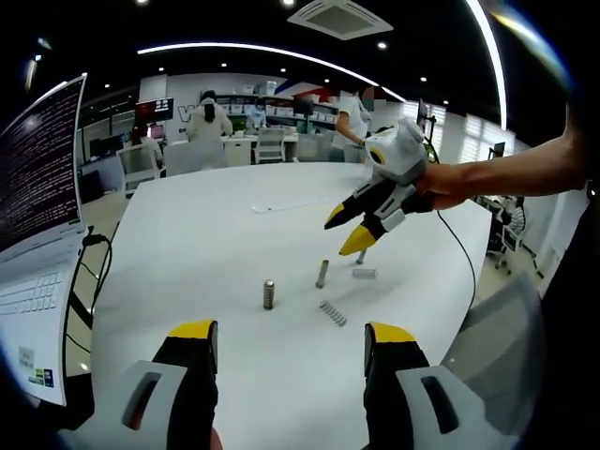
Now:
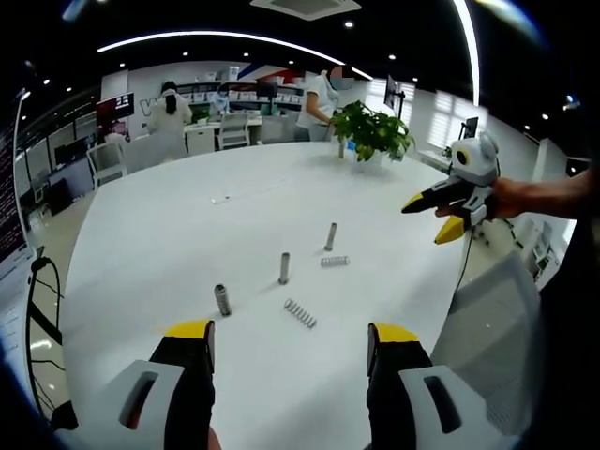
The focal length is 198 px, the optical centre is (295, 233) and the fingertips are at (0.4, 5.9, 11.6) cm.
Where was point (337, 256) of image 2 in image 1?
[367, 269]
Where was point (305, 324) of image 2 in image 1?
[336, 323]
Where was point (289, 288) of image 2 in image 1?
[324, 291]
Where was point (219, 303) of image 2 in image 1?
[265, 297]
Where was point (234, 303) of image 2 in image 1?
[277, 299]
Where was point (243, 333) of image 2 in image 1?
[281, 327]
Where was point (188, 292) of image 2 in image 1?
[233, 286]
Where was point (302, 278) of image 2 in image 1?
[336, 285]
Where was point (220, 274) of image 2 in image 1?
[262, 273]
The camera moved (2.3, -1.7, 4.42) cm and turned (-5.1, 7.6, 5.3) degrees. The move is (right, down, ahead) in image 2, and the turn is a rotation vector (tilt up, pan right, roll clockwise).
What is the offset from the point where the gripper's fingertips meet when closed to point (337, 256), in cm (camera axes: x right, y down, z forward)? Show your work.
In image 1: (367, 269)
Lens distortion: too large to triangulate
Depth by eye ~ 35.9 cm
Right of the camera ~ 7.9 cm
Down from the camera ~ 4.1 cm
From the fingertips = (right, down, depth) - fingertips = (7.9, 4.1, 35.9) - (0.4, 5.9, 11.6) = (7.5, -1.8, 24.3) cm
Would closing now pinch that exact spot? no
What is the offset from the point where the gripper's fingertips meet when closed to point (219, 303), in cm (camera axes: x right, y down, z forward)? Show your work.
In image 1: (265, 297)
Lens distortion: too large to triangulate
Depth by eye ~ 22.8 cm
Right of the camera ~ -9.5 cm
Down from the camera ~ 8.8 cm
From the fingertips = (right, down, depth) - fingertips = (-9.5, 8.8, 22.8) - (0.4, 5.9, 11.6) = (-9.9, 2.9, 11.2) cm
Would closing now pinch that exact spot? no
